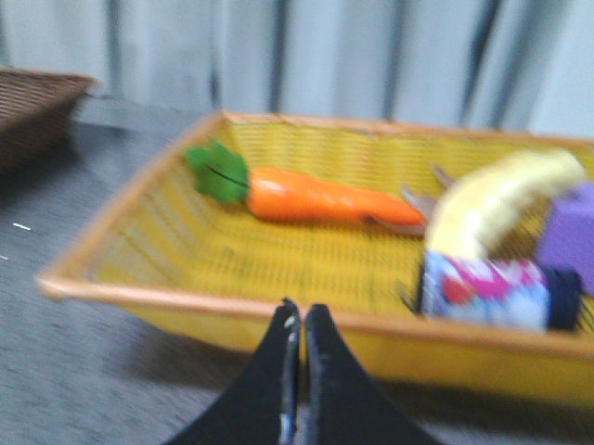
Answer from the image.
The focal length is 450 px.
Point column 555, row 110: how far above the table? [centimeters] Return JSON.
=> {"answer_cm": 4.8}
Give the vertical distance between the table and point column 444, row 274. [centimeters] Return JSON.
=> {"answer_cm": 4.9}
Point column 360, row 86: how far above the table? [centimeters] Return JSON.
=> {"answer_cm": 5.4}
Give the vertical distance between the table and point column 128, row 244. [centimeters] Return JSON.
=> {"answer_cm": 4.7}
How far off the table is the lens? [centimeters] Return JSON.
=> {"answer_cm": 19.0}
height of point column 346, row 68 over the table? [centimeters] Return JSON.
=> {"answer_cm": 7.7}
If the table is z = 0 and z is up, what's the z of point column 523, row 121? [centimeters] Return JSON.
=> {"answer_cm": 2.5}
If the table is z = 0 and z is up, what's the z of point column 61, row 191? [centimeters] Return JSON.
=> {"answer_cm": 0.0}
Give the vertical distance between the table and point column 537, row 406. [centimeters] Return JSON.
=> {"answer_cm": 0.0}
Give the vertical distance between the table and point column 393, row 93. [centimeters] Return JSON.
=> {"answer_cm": 4.5}
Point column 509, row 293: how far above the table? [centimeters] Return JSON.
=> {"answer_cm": 4.7}
